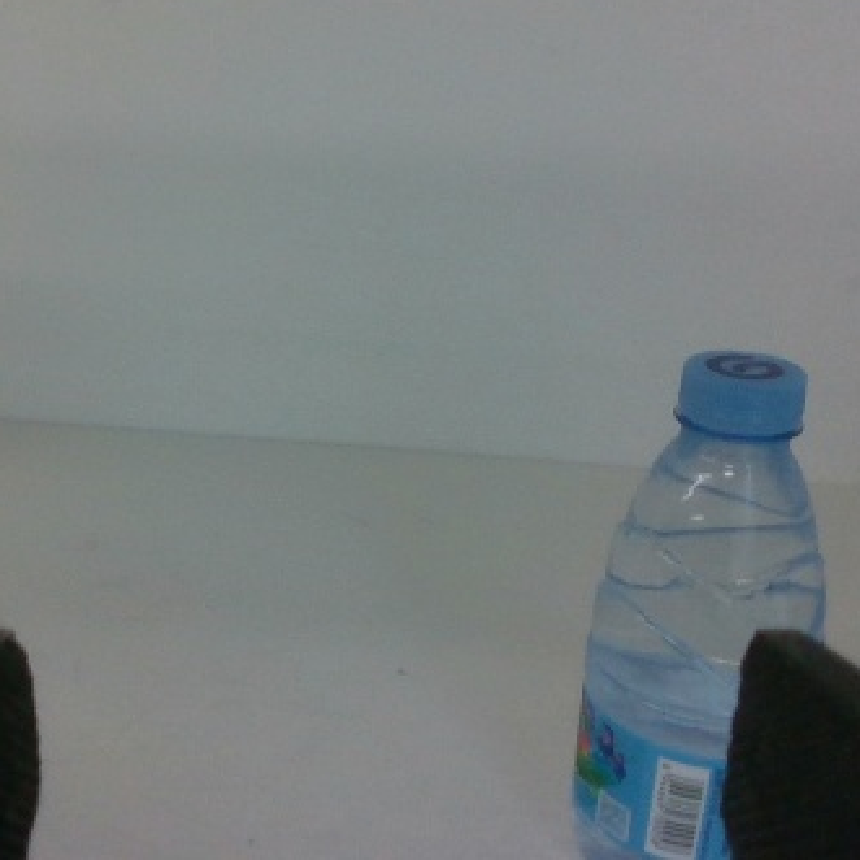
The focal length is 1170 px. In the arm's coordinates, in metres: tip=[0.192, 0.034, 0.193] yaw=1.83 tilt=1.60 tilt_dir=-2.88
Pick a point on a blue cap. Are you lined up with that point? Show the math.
Blue cap: pixel (741, 388)
Where the gripper would land if lowered straight down: below the image
Offset right in the image ≈ 0.099 m
Offset up in the image ≈ 0.187 m
Image right, in the arm's axes = (cos(yaw), sin(yaw)) = (cos(1.83), sin(1.83)) = (-0.256, 0.967)
Image up, in the arm's axes = (-sin(yaw), cos(yaw)) = (-0.967, -0.256)
Move = offset right × image right + offset up × image up = 0.099 × (-0.256, 0.967) + 0.187 × (-0.967, -0.256) = (-0.206, 0.048) m
New position = tip + move = (0.192, 0.034) + (-0.206, 0.048) = (-0.014, 0.082) m
Distance to move = √((-0.206)² + 0.048²) = 0.212 m
Lined up (within 0.02 m)? 0.212 ≥ 0.02, so no
